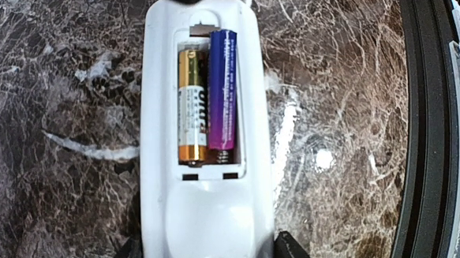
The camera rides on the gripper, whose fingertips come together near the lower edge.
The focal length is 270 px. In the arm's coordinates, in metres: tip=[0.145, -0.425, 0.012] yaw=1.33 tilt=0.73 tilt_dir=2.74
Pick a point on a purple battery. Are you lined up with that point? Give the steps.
Purple battery: at (222, 82)
Spot straight below the gripper: (210, 247)
Offset right in the image ≈ 0.003 m
Offset up in the image ≈ 0.060 m
Image right, in the arm's axes = (cos(yaw), sin(yaw)) = (cos(1.33), sin(1.33)) = (0.238, 0.971)
Image up, in the arm's axes = (-sin(yaw), cos(yaw)) = (-0.971, 0.238)
Move = offset right × image right + offset up × image up = 0.003 × (0.238, 0.971) + 0.060 × (-0.971, 0.238) = (-0.058, 0.017) m
Goal = tip + move = (0.145, -0.425) + (-0.058, 0.017) = (0.087, -0.408) m
Length of the move = √((-0.058)² + 0.017²) = 0.060 m
Lined up (within 0.02 m)? 0.060 ≥ 0.02, so no
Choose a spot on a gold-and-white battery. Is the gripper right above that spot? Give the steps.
Gold-and-white battery: at (192, 114)
Spot straight below the gripper: (210, 247)
Offset right in the image ≈ -0.008 m
Offset up in the image ≈ 0.050 m
Image right, in the arm's axes = (cos(yaw), sin(yaw)) = (cos(1.33), sin(1.33)) = (0.238, 0.971)
Image up, in the arm's axes = (-sin(yaw), cos(yaw)) = (-0.971, 0.238)
Move = offset right × image right + offset up × image up = -0.008 × (0.238, 0.971) + 0.050 × (-0.971, 0.238) = (-0.050, 0.004) m
Goal = tip + move = (0.145, -0.425) + (-0.050, 0.004) = (0.095, -0.421) m
Length of the move = √((-0.050)² + 0.004²) = 0.050 m
Lined up (within 0.02 m)? 0.050 ≥ 0.02, so no
